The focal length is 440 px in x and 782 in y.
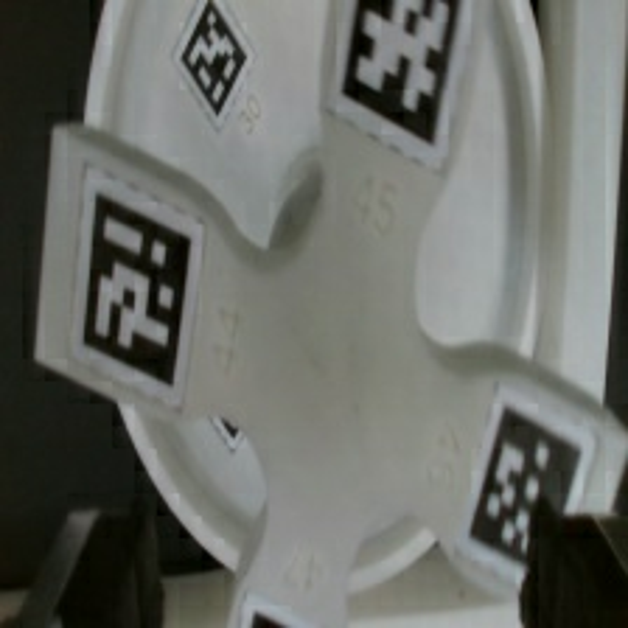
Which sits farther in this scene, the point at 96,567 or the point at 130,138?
the point at 130,138

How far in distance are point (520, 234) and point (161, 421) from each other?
0.173 m

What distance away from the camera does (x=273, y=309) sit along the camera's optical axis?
9.8 centimetres

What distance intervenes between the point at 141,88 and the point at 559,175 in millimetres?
177

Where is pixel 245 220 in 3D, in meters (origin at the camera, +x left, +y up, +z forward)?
(0.033, 0.023, 0.201)

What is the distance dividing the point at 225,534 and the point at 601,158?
0.188m

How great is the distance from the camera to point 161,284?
9.6 cm

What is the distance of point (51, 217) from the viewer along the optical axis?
9.4 cm

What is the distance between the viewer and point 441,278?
0.208 m

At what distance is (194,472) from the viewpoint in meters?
0.215

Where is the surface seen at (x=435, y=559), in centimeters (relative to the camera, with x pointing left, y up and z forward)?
(-6.1, -7.3, 23.1)

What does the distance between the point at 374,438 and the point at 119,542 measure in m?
0.054

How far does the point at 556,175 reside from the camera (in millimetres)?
186

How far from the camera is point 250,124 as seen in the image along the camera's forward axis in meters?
0.194

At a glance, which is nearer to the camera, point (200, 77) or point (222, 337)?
point (222, 337)

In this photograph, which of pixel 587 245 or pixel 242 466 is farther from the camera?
pixel 242 466

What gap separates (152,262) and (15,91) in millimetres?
146

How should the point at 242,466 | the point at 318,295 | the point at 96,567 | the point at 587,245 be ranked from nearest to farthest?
the point at 96,567
the point at 318,295
the point at 587,245
the point at 242,466

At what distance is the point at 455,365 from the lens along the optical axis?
0.329 feet

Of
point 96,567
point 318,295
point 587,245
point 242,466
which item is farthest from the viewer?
point 242,466

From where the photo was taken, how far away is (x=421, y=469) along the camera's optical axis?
10.3 cm

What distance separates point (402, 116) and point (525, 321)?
14.0cm

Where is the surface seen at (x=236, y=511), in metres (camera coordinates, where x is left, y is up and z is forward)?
(0.041, -0.057, 0.221)
